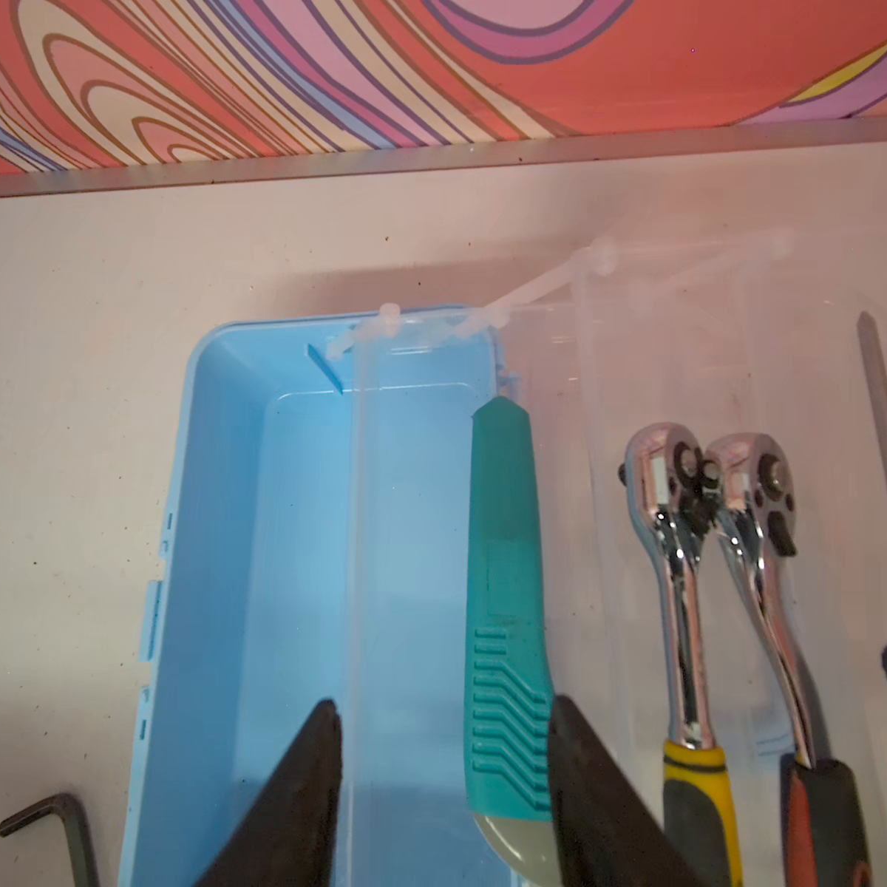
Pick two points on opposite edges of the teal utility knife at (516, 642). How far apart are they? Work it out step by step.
Actual size: about 2.9 cm
Opposite edges: (466, 644), (545, 641)
Apparent size = sqrt((545 - 466)^2 + (644 - 641)^2) = 79 px
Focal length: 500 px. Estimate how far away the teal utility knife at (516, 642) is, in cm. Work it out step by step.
Distance from the camera = focal length * actual size / apparent size = 500 * 2.9 / 79 = 18.4 cm
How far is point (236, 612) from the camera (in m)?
0.276
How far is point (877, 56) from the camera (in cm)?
29.8
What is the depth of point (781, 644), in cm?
13.9
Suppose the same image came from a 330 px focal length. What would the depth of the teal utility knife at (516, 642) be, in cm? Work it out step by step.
Distance from the camera = focal length * actual size / apparent size = 330 * 2.9 / 79 = 12.1 cm
